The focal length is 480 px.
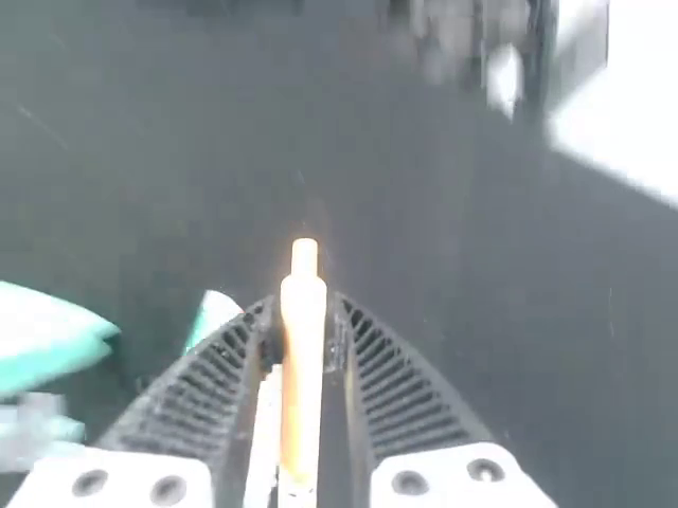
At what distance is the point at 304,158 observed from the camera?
1.279 feet

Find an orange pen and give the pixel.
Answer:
(304,259)

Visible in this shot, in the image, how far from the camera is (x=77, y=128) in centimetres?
35.4

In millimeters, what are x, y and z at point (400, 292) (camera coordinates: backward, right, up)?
(-365, 52, -35)

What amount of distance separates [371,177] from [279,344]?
0.954 ft

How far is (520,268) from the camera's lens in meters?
0.40

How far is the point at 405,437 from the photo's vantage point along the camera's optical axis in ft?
0.28

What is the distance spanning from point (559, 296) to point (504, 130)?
0.531ft

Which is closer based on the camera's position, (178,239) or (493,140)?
(178,239)

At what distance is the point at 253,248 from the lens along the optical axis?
351 mm

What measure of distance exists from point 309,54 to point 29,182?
0.25m

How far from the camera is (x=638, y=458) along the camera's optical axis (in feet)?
1.17

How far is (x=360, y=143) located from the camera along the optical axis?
40.8 centimetres

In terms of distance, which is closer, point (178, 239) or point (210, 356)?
point (210, 356)

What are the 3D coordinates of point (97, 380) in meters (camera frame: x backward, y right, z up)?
(-0.296, -0.144, -0.082)

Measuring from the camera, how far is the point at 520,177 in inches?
17.11

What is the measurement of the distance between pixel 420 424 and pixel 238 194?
0.30 metres

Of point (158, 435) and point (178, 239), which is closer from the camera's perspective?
point (158, 435)
